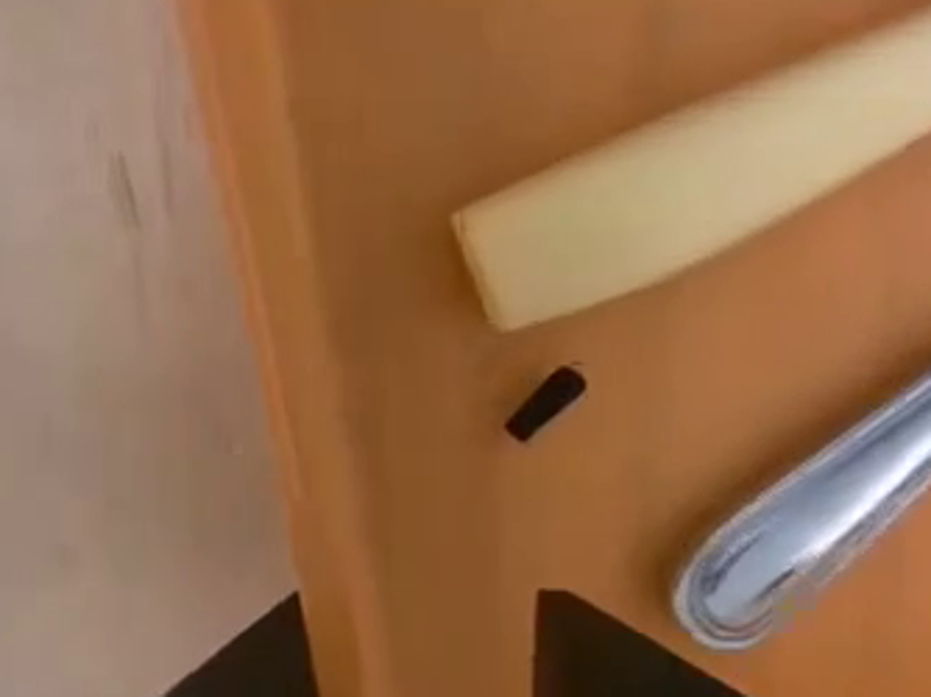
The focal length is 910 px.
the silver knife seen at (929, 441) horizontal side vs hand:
right
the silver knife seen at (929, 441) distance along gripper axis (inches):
1.4
